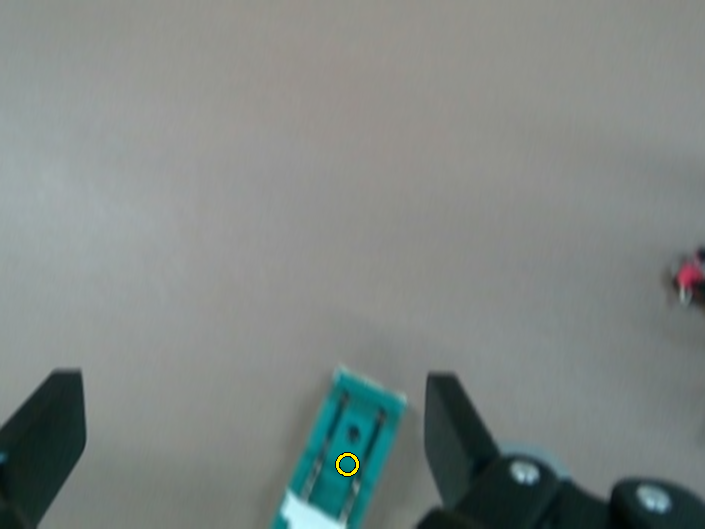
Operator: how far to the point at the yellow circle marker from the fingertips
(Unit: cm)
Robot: About 16.8 cm from the point at the yellow circle marker.
